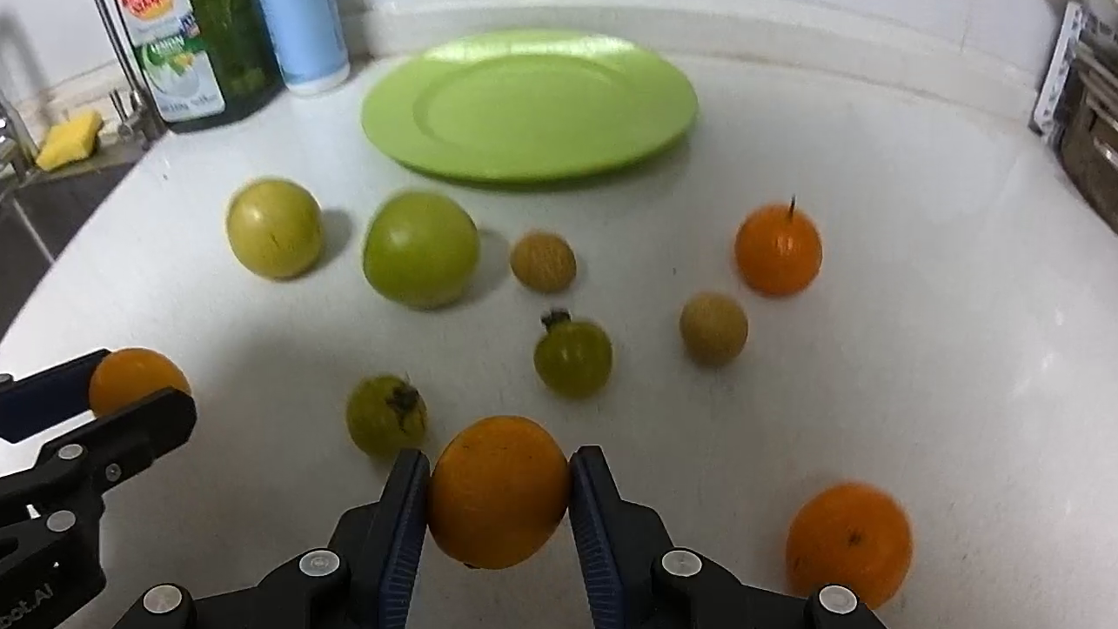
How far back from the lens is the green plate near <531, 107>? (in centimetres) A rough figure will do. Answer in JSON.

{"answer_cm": 34}

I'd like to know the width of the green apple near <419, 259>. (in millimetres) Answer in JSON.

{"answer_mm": 47}

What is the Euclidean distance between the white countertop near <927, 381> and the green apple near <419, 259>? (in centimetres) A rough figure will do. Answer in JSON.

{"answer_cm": 23}

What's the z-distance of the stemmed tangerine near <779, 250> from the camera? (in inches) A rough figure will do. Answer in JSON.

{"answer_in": 8}

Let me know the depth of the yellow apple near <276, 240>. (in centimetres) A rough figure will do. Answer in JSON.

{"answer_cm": 23}

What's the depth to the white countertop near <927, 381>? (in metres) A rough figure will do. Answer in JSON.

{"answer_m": 0.18}

